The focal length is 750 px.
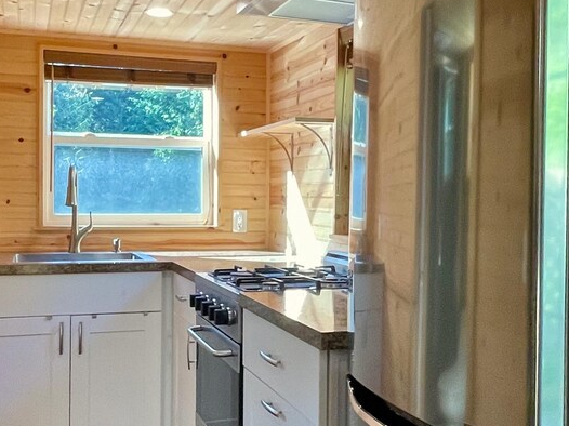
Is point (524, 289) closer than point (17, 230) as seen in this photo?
Yes

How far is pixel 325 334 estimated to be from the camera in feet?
5.27

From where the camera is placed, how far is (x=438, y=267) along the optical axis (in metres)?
1.14

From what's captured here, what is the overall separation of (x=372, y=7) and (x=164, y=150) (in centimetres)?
278

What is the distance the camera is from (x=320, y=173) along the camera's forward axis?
3.41m

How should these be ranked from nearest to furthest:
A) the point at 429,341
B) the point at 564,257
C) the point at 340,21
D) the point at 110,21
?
the point at 564,257 < the point at 429,341 < the point at 340,21 < the point at 110,21

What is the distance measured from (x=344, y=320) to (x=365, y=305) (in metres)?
0.33

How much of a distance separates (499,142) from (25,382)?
8.48 ft

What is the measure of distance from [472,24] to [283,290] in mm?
1315

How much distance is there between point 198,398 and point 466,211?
1.87m

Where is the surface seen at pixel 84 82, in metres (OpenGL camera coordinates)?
(-1.04, 0.68, -3.90)

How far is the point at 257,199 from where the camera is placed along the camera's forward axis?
418 cm

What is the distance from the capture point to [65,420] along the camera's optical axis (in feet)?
10.3

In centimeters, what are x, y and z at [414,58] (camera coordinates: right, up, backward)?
(21, 25, -122)

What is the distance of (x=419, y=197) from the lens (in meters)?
1.20

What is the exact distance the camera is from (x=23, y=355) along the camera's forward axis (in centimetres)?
307

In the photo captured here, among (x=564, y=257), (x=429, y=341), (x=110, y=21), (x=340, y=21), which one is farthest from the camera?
(x=110, y=21)

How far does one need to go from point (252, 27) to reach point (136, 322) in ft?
4.91

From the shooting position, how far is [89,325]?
10.4ft

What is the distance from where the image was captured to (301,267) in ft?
9.73

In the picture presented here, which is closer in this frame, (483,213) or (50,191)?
(483,213)

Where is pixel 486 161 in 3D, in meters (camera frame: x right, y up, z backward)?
(0.28, 0.07, -1.05)

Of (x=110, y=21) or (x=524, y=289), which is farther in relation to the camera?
(x=110, y=21)
